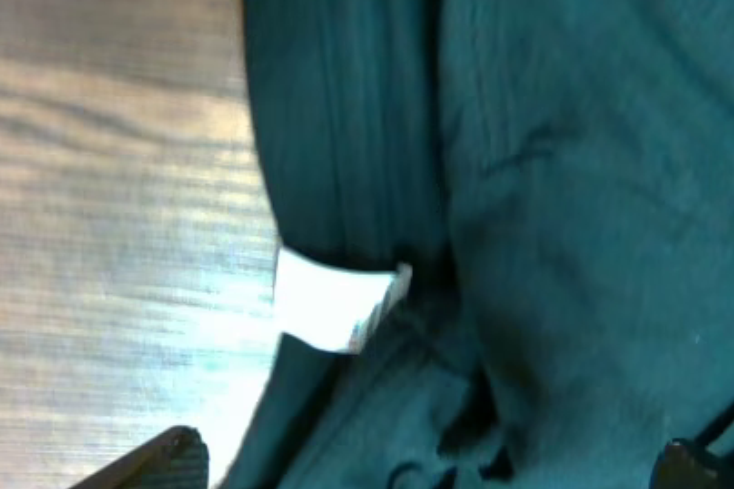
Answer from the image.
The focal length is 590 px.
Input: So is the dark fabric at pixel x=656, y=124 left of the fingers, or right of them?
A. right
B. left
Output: A
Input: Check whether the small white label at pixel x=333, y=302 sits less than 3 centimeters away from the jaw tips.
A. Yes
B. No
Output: B
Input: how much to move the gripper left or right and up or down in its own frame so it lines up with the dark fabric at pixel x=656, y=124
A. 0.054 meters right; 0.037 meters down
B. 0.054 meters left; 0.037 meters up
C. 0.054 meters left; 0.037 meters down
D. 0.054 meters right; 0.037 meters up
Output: D
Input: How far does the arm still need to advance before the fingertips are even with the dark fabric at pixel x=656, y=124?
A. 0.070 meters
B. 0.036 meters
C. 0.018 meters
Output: A
